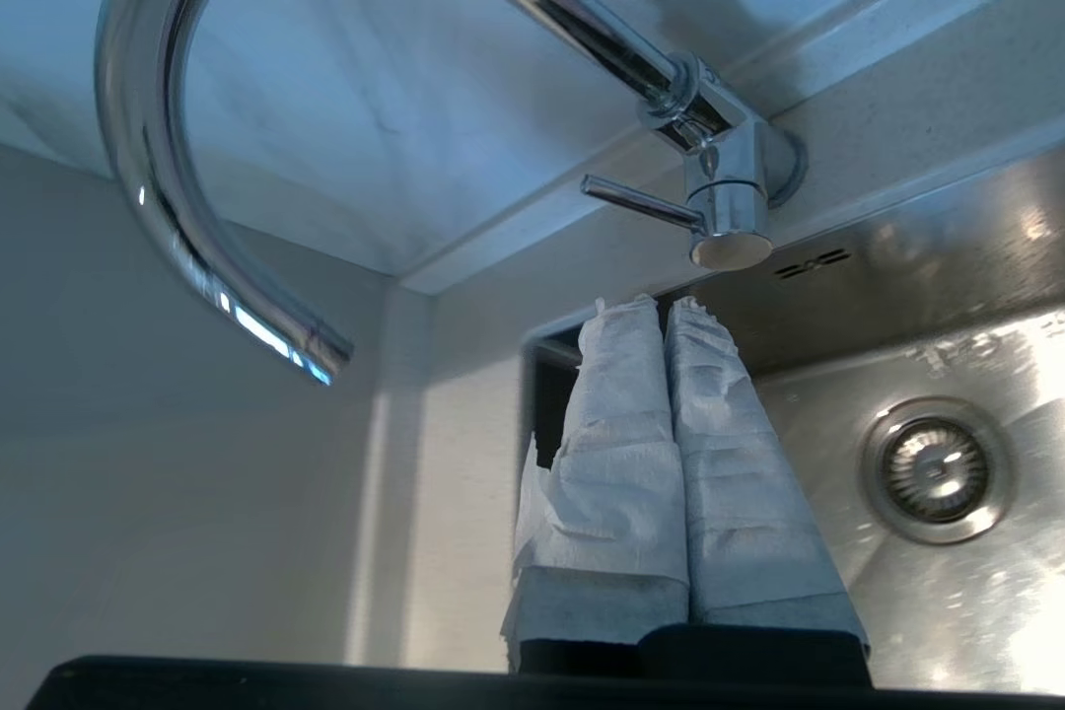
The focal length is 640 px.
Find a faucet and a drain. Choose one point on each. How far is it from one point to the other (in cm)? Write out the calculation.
Faucet: at (745, 164), depth ≈ 34.2 cm
Drain: at (934, 452), depth ≈ 51.8 cm
Difference across the image ≈ 26.8 cm
Depth difference = 51.8 − 34.2 = 17.6 cm
Total distance = √(difference across the image² + depth difference²) = √(26.8² + 17.6²) = 32.1 cm
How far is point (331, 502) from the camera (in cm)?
57.2
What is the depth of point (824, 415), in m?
0.58
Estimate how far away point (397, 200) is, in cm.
53.7
